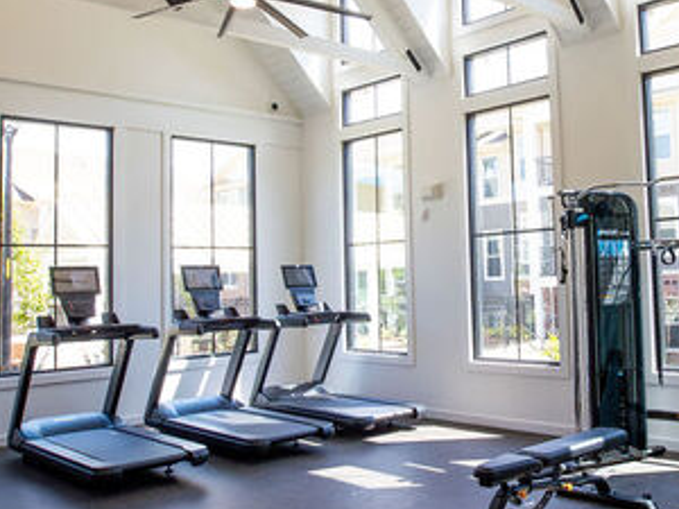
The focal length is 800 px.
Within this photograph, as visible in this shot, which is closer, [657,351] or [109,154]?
[657,351]

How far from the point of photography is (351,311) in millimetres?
9750

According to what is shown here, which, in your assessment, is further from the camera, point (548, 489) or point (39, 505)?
point (39, 505)

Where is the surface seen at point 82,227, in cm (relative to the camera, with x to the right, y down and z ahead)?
(-265, -31, 894)

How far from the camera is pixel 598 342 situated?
5.85 m

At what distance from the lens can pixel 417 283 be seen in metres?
8.90

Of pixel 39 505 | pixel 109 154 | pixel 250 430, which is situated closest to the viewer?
pixel 39 505

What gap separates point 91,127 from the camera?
9034 mm

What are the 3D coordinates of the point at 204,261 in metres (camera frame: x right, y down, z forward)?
(-1.53, 0.06, 9.75)

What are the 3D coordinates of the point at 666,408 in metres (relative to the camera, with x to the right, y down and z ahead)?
(2.79, 1.32, 6.53)

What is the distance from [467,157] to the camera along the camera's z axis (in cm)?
840

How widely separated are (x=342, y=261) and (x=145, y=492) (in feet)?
13.9

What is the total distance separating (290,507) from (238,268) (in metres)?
4.76

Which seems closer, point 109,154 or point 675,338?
point 675,338

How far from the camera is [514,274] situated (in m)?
8.06

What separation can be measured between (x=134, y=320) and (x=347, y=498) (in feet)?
13.7

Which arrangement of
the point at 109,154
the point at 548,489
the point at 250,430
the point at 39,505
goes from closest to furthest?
the point at 548,489 < the point at 39,505 < the point at 250,430 < the point at 109,154

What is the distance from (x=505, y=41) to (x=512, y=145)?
1.08 metres

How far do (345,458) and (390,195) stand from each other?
347 cm

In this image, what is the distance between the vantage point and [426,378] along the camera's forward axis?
8835mm

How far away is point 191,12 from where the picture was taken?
295 inches

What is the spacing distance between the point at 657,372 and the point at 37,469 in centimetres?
530

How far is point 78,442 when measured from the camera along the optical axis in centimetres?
730
